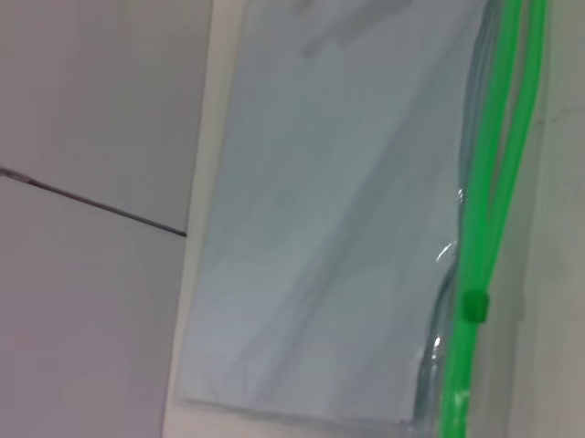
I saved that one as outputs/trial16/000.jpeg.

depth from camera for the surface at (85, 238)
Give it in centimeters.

36.6 cm

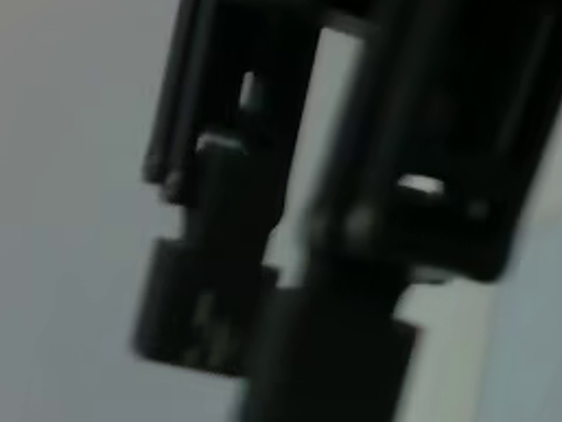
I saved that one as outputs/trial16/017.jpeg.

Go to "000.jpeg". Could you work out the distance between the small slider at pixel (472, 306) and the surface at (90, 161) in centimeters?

26.4 cm

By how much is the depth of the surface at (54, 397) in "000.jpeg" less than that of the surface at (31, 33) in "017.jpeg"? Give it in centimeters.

18.3 cm

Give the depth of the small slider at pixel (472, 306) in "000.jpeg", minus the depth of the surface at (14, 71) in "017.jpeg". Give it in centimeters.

-24.9 cm

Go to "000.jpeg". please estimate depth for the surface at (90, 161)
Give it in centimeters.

38.0 cm

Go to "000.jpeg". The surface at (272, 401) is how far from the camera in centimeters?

32.2 cm

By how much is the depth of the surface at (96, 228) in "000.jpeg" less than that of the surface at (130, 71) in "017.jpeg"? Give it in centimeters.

16.6 cm

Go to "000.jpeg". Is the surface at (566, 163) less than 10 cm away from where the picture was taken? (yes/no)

No

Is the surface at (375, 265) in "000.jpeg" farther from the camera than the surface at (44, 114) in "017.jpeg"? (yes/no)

No

